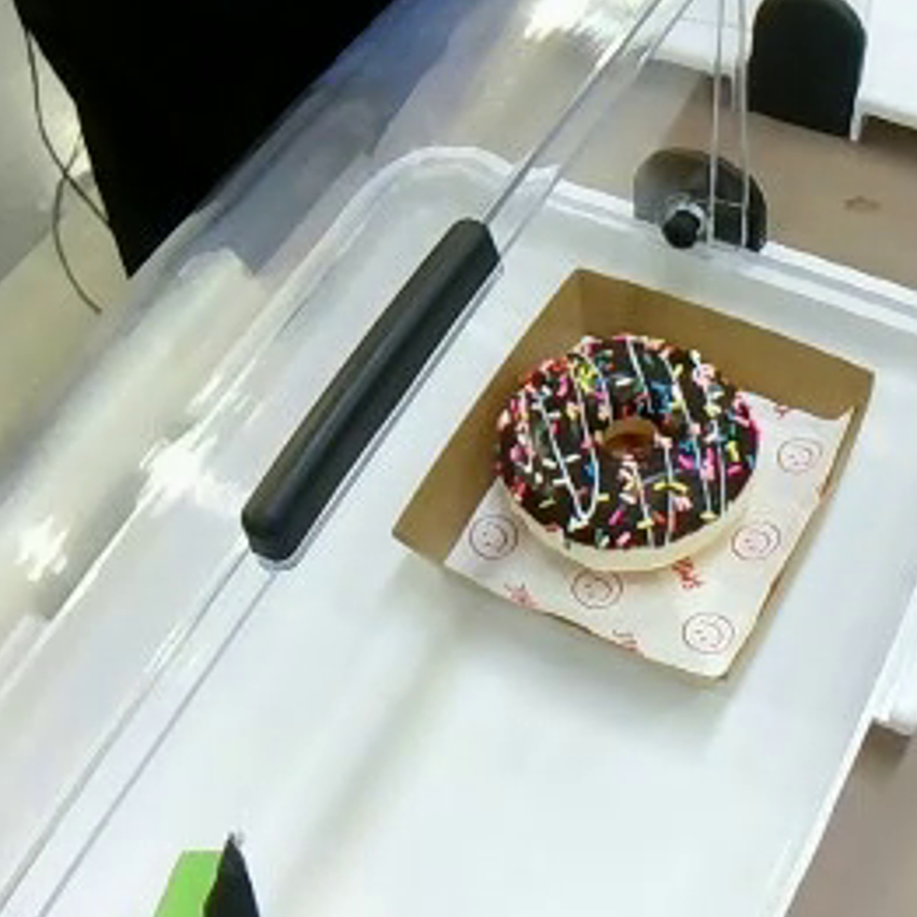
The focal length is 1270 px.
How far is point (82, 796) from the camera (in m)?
0.237
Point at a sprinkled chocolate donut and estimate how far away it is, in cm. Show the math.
Position in the image: (624, 439)
Opposite edges: (538, 372), (716, 534)
Size in pixels = sqrt((716 - 538)^2 + (534 - 372)^2) = 241 px
Physical size ≈ 8.9 cm
Depth = focal length * physical size / size in pixels = 1270 * 8.9 / 241 = 46.9 cm
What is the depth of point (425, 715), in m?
0.434
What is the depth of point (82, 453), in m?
0.298
